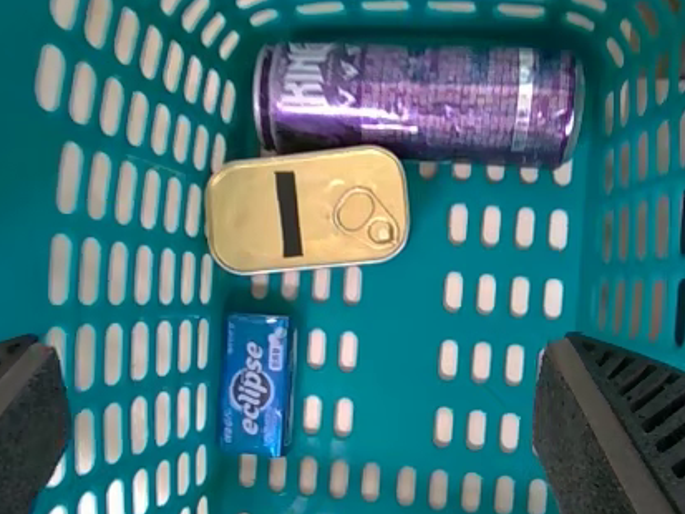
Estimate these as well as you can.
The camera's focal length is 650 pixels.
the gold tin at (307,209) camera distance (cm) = 32.0
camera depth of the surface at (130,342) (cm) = 27.9
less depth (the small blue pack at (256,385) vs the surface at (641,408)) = surface at (641,408)
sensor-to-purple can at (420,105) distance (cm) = 30.8
